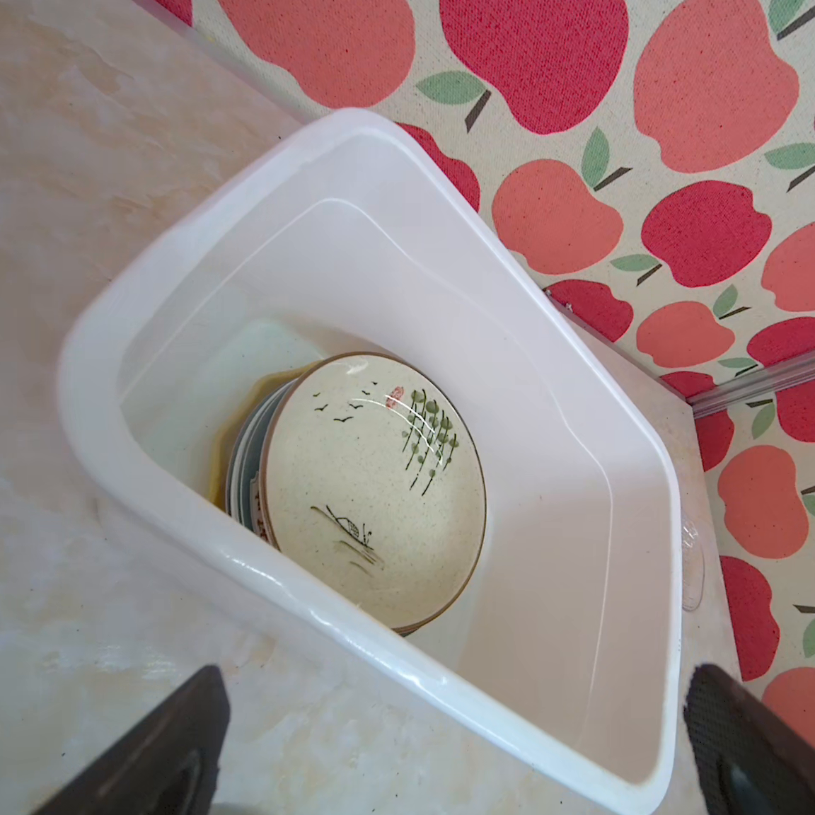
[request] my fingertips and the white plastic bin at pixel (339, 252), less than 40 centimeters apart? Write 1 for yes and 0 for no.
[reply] 1
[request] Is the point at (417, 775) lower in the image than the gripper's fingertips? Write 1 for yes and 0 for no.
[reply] 1
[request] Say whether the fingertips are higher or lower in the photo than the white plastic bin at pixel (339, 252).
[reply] lower
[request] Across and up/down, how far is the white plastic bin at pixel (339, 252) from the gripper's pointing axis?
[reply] left 7.9 centimeters, then up 3.7 centimeters
